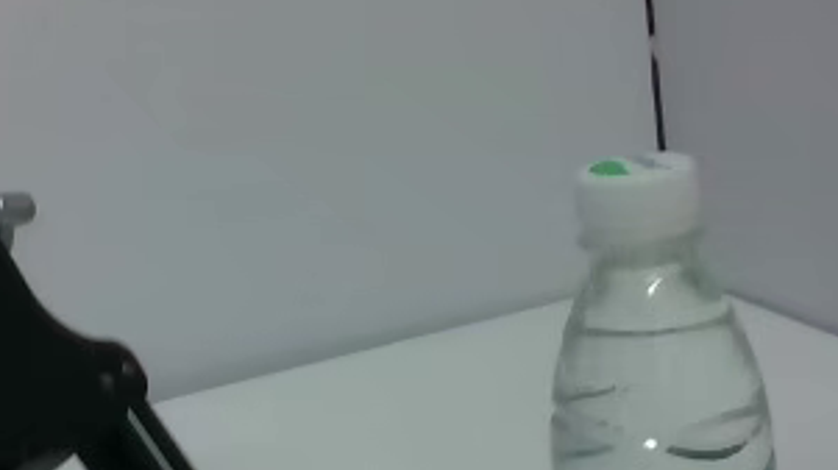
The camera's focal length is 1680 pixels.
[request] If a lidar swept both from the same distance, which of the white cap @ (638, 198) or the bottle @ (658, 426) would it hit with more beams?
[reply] the bottle
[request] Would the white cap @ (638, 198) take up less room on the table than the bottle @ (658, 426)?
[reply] yes
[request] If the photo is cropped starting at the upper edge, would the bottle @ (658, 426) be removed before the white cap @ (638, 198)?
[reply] no
